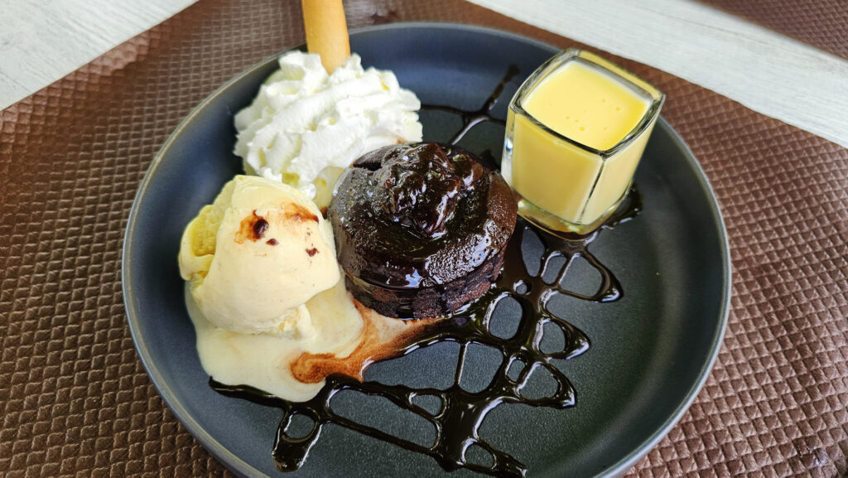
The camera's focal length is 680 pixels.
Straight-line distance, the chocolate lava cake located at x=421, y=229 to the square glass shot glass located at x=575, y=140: 74 mm.
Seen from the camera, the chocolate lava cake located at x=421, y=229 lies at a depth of 246 mm.
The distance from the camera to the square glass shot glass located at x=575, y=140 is 268 mm.
